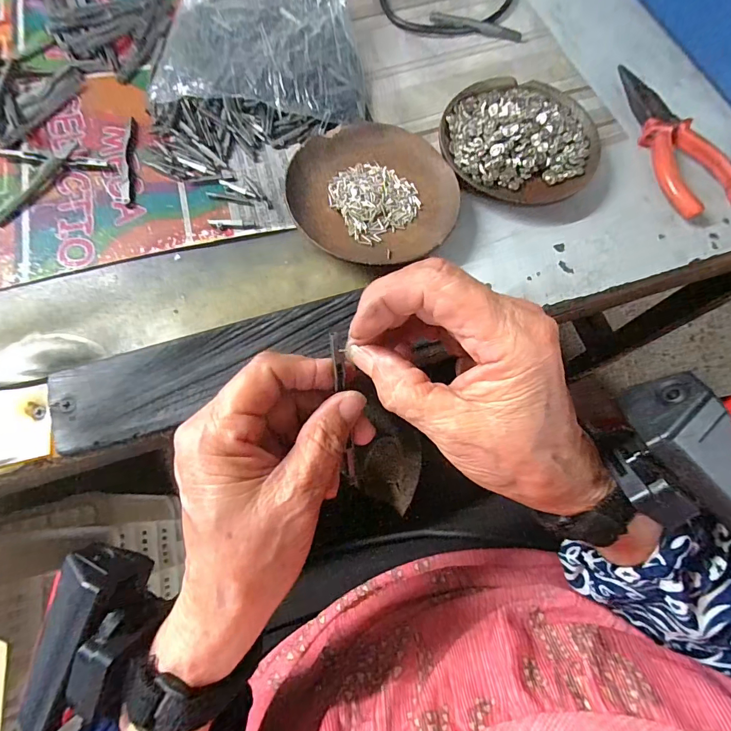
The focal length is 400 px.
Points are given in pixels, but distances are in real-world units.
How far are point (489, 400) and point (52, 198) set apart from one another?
1.055 feet

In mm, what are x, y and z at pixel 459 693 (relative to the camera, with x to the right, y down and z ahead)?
(45, 157, 194)

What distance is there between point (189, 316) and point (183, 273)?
32mm

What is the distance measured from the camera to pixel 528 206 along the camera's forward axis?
0.29 meters

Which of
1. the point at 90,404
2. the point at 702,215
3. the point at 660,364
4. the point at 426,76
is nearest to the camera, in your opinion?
the point at 90,404

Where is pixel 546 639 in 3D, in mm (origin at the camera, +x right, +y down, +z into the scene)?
(98, 147, 217)

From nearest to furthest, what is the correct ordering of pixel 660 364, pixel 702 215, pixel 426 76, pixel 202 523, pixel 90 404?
pixel 202 523, pixel 90 404, pixel 702 215, pixel 426 76, pixel 660 364

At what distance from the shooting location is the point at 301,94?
0.964ft

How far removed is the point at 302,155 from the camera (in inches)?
10.81

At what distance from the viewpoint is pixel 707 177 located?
0.988 feet

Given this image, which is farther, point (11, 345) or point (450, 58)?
point (450, 58)

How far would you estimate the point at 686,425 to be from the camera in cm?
14.6

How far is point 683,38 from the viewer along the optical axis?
1.145 feet

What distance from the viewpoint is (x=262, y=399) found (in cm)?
17.0

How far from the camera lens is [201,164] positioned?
0.950 feet

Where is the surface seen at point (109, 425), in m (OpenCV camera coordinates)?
(-0.142, 0.033, 0.224)

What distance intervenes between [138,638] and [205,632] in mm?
37

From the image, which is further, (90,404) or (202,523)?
(90,404)

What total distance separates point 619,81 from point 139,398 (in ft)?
1.41

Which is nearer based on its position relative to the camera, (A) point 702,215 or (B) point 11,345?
(B) point 11,345

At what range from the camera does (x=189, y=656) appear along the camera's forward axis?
0.521ft

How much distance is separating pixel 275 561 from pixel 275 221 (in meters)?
0.21

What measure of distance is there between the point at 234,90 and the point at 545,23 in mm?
283
